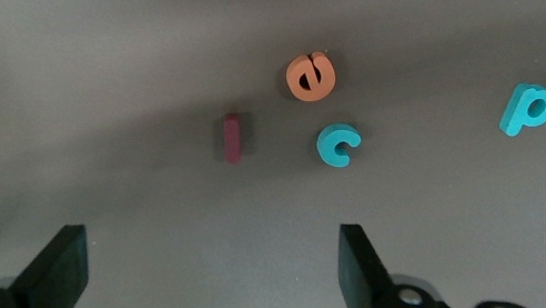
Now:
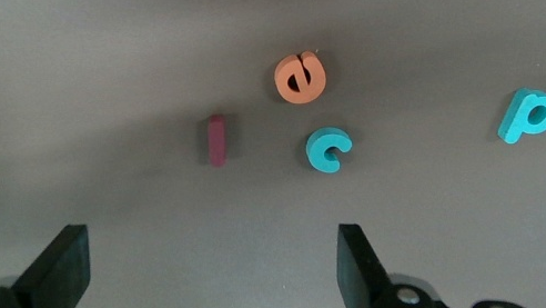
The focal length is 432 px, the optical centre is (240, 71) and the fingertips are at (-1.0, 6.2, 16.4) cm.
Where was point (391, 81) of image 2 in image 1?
[397, 79]
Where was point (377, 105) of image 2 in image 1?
[384, 101]
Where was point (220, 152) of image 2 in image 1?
[235, 149]
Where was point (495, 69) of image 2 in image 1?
[495, 65]
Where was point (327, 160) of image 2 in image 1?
[338, 155]
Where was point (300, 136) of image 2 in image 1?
[311, 132]
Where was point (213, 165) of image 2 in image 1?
[229, 161]
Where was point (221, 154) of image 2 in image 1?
[236, 151]
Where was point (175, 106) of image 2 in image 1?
[192, 105]
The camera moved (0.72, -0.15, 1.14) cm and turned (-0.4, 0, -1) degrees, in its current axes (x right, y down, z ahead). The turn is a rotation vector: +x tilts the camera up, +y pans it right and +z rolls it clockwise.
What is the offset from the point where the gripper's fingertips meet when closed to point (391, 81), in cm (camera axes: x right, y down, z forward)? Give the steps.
Match in image 1: (397, 79)
Lens distortion: small
Without the rotation = (397, 79) rotated by (0.4, 0, 1) degrees = (397, 79)
Disparity in x = 397 - 391 = 6 px, too small to triangulate
Depth by eye: about 22.9 cm
Right of the camera = (x - centre x) * depth / focal length = (391 - 240) * 22.9 / 432 = 8.0 cm
Down from the camera = (y - centre y) * depth / focal length = (81 - 71) * 22.9 / 432 = 0.5 cm
From the fingertips = (right, down, depth) - fingertips = (8.0, 0.5, 22.9) - (-1.0, 6.2, 16.4) = (9.0, -5.7, 6.5) cm
Would closing now pinch that exact spot? no
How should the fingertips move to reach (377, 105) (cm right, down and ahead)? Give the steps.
Match in image 1: (384, 101)
Lens distortion: small
Without the rotation = (384, 101) rotated by (0.4, 0, 1) degrees = (383, 100)
Disparity in x = 383 - 377 = 6 px, too small to triangulate
Depth by eye: about 23.3 cm
Right of the camera = (x - centre x) * depth / focal length = (377 - 240) * 23.3 / 432 = 7.4 cm
Down from the camera = (y - centre y) * depth / focal length = (105 - 71) * 23.3 / 432 = 1.8 cm
From the fingertips = (right, down, depth) - fingertips = (7.4, 1.8, 23.3) - (-1.0, 6.2, 16.4) = (8.4, -4.4, 6.9) cm
Would closing now pinch that exact spot? no
